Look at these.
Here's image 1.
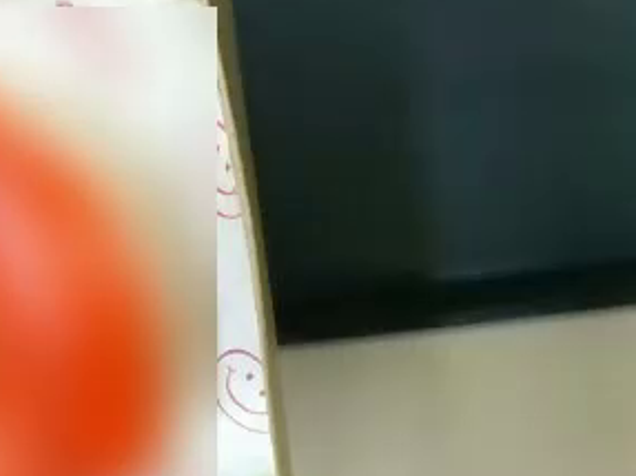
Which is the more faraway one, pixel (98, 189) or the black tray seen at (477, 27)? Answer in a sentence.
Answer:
Looking at pixel (98, 189) and the black tray seen at (477, 27), the one further back is the black tray seen at (477, 27).
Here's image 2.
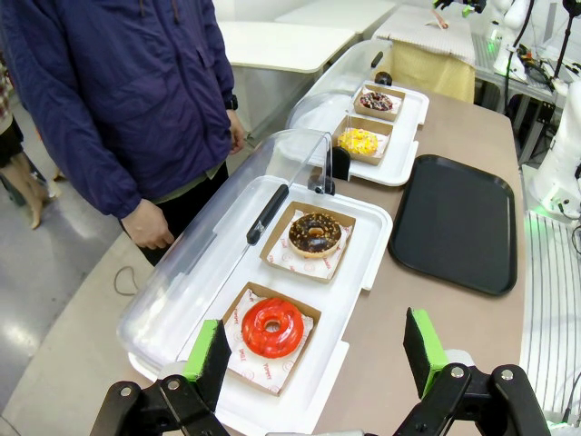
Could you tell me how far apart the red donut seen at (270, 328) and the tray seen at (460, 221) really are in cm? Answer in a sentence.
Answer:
From the red donut seen at (270, 328) to the tray seen at (460, 221) it is 44cm.
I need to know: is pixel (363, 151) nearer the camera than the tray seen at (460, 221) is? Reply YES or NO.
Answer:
NO
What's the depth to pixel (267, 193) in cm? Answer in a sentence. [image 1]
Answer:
The z-distance from the camera to pixel (267, 193) is 27cm.
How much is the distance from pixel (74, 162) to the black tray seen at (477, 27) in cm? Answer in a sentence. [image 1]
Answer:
The Euclidean distance from pixel (74, 162) to the black tray seen at (477, 27) measures 16cm.
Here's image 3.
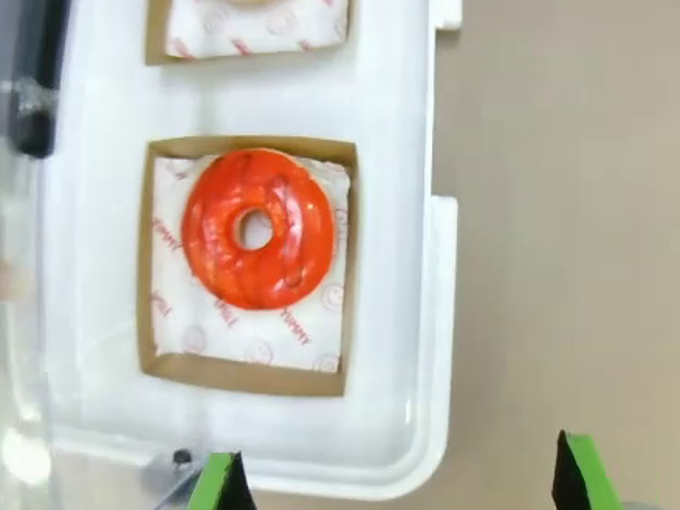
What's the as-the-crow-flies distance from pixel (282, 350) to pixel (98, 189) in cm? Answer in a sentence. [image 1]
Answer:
From pixel (282, 350) to pixel (98, 189) it is 16cm.
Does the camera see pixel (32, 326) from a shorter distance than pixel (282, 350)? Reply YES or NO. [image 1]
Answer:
YES
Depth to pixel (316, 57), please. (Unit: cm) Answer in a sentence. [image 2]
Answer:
Looking through the camera, pixel (316, 57) is about 119cm away.
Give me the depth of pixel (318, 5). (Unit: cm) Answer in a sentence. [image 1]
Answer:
The range from the camera to pixel (318, 5) is 26cm.
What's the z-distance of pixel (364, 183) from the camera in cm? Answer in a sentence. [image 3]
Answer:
The depth of pixel (364, 183) is 33cm.
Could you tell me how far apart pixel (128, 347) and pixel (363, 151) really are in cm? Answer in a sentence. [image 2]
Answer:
The direct distance between pixel (128, 347) and pixel (363, 151) works out to 62cm.
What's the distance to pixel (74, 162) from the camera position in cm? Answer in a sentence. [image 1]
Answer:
Pixel (74, 162) is at a depth of 13cm.
